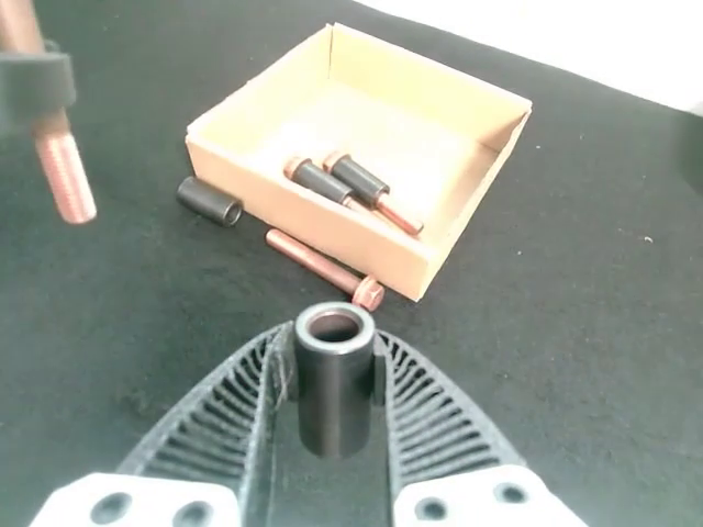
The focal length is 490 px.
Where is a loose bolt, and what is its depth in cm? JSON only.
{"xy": [320, 265], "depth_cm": 27.0}
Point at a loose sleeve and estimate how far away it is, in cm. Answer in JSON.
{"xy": [210, 200], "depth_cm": 28.3}
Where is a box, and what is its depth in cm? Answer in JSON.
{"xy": [331, 235], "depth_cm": 26.7}
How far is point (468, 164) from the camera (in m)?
0.340
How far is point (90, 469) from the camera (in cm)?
20.5
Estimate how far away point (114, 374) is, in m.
0.230
